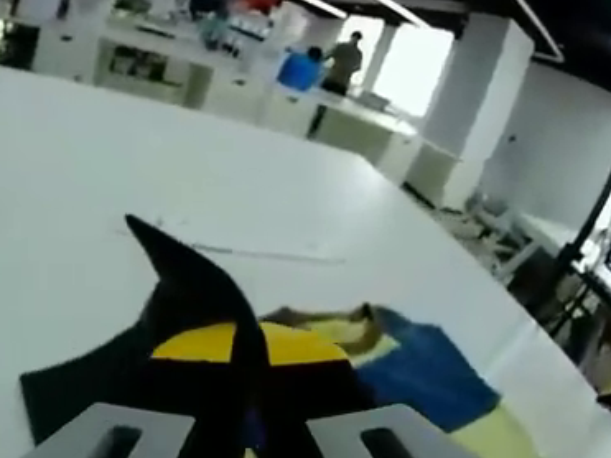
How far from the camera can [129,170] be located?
47.0 cm

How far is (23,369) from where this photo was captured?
0.567 feet

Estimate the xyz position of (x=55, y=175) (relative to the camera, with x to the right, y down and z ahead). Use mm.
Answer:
(-326, -61, 369)

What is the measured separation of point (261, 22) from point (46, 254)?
5.936 metres

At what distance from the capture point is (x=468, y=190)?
3960 mm

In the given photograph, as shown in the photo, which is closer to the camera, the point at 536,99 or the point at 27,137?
the point at 27,137

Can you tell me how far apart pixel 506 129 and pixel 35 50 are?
5.083 meters

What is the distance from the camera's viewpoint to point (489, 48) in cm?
333.8

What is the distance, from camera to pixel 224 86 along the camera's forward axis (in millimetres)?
2085

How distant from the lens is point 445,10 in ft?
12.555

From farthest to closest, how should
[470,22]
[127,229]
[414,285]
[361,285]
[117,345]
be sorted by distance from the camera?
[470,22] > [414,285] > [361,285] > [127,229] > [117,345]

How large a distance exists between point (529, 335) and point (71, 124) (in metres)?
0.934

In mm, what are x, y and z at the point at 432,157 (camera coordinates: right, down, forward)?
(1464, -763, 3749)

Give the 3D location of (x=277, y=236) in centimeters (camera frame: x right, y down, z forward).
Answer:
(-3.9, 1.1, 49.6)

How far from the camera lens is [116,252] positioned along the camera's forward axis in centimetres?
32.2

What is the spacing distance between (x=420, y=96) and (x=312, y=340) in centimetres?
527.6

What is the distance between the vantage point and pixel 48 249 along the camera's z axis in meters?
0.273

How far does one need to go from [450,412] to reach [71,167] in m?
0.565

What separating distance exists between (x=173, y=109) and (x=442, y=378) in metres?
0.840

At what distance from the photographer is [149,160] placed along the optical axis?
0.526 metres

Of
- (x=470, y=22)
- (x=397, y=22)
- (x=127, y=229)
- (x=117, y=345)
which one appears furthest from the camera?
(x=397, y=22)

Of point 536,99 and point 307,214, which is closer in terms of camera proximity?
point 307,214

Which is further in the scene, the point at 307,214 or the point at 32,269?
the point at 307,214
